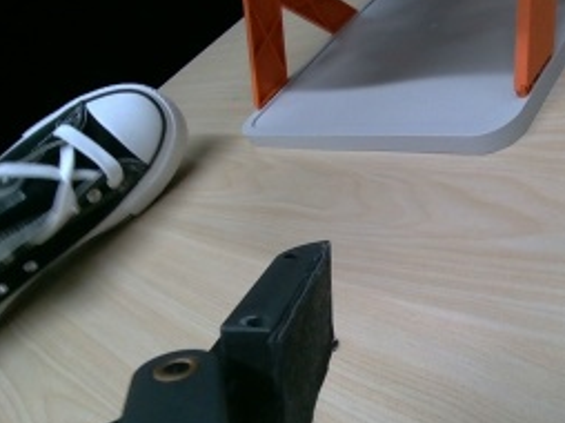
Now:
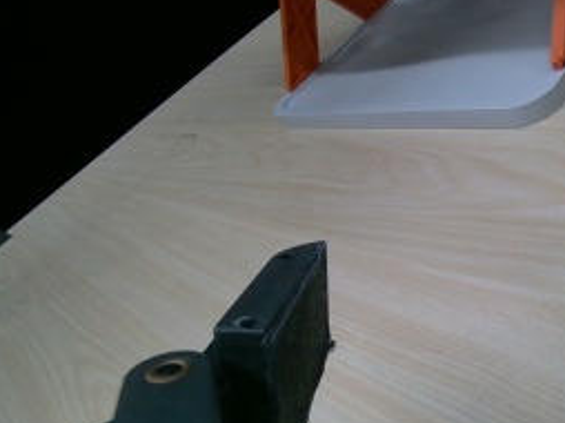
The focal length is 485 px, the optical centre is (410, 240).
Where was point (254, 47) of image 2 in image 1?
[215, 60]
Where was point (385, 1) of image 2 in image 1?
[352, 14]
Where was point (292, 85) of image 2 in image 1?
[260, 102]
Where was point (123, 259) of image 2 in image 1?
[92, 285]
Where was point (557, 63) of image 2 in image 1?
[520, 90]
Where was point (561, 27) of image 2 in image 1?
[524, 53]
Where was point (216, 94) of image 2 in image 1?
[183, 108]
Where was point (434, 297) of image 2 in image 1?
[406, 329]
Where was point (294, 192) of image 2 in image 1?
[266, 216]
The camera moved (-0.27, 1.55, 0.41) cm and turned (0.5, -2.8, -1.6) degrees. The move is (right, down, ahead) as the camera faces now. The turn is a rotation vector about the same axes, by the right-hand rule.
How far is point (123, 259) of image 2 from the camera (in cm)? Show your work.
In image 1: (92, 285)
Lens distortion: small
Corrected for the turn = (92, 285) rotated by (-0.5, 2.8, 1.6) degrees = (123, 280)
Parallax in y = 280 - 259 = 21 px
Pixels from centre = 280 - 240 = 40 px
Depth = (focal length · move down - pixels from centre · move ahead) / parallax = (485 · 1.55 - 40 · 0.41) / 21 = (751.75 - 16.4) / 21 = 735.35 / 21 = 35.0 cm
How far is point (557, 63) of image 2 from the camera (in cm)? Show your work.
In image 1: (520, 90)
Lens distortion: small
Corrected for the turn = (520, 90) rotated by (-0.5, 2.8, 1.6) degrees = (549, 96)
Parallax in y = 96 - 63 = 33 px
Pixels from centre = 96 - 240 = -144 px
Depth = (focal length · move down - pixels from centre · move ahead) / parallax = (485 · 1.55 - (-144) · 0.41) / 33 = (751.75 - (-59.04)) / 33 = 810.79 / 33 = 24.6 cm
